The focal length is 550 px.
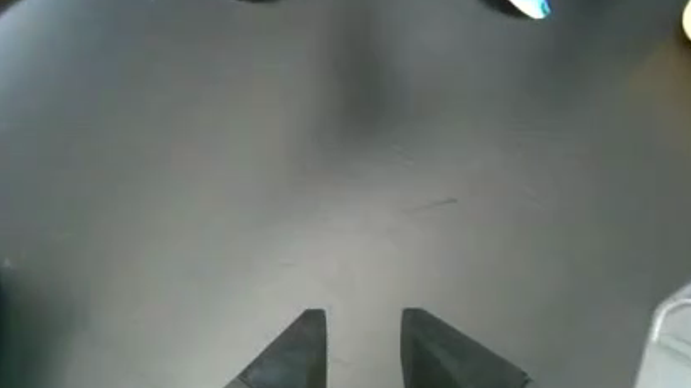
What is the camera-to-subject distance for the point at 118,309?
0.29m

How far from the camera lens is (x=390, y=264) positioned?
1.064 ft

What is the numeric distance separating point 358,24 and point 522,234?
196mm

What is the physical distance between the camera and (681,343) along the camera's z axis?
31.9 centimetres

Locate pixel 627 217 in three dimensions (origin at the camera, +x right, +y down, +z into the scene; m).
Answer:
(0.180, 0.016, 0.358)

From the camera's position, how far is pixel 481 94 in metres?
0.40

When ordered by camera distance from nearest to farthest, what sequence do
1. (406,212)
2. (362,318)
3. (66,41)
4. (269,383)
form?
(269,383), (362,318), (406,212), (66,41)

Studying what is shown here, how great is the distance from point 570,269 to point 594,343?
45 millimetres

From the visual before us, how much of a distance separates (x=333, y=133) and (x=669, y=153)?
0.23 m

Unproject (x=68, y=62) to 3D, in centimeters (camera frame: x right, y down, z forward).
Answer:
(-19.4, -9.1, 37.4)

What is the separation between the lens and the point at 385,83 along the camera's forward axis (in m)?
0.39

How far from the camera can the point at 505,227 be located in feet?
1.13

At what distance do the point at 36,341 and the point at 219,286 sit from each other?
0.10 meters

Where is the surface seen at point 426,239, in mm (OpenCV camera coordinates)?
(49, 28, 335)

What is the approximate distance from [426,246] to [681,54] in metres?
0.27

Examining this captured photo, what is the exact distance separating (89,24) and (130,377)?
26.0cm

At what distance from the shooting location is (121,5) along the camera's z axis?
1.330 feet

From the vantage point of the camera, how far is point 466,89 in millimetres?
396

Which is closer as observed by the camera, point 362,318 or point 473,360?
point 473,360

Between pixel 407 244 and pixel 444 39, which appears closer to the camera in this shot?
pixel 407 244

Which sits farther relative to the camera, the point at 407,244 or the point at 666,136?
the point at 666,136

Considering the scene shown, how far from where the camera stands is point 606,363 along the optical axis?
0.31 metres

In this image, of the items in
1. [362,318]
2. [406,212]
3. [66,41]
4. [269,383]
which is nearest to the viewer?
[269,383]
